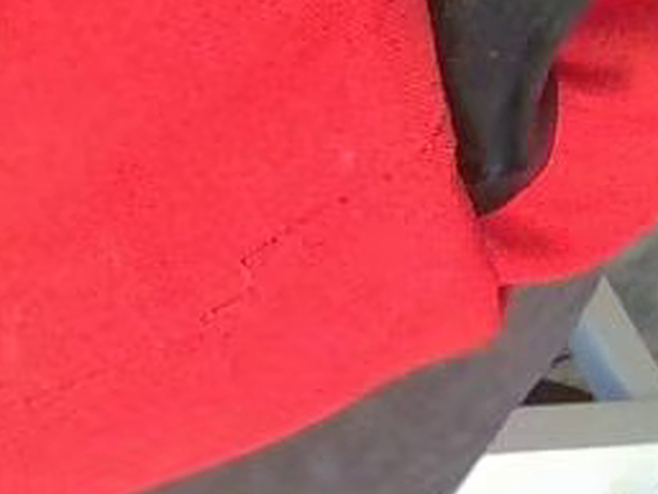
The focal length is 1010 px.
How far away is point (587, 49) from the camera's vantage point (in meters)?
0.088

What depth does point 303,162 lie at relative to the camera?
0.067 m

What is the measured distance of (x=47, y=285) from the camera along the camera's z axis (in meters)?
0.067

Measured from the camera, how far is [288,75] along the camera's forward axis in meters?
0.062

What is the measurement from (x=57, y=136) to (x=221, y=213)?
1.3 centimetres

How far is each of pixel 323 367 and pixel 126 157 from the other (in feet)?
0.097

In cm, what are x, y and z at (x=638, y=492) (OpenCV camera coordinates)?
(29.1, 23.2, 99.0)

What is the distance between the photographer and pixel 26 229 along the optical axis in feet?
0.208

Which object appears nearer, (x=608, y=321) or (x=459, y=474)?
(x=459, y=474)

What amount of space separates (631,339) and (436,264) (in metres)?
0.981

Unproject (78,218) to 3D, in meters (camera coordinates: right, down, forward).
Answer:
(-0.016, -0.002, 0.064)

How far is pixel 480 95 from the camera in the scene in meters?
0.070

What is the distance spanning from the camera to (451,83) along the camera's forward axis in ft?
0.226

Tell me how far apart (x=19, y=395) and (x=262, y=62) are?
0.106 feet

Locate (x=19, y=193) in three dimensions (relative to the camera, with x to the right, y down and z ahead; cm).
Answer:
(-1.9, -0.3, 6.1)

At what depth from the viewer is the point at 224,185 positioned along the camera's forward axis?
6.6 centimetres

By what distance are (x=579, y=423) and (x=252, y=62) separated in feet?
2.989

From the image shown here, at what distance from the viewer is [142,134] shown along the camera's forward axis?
0.201 feet

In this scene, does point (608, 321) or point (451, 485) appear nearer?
point (451, 485)
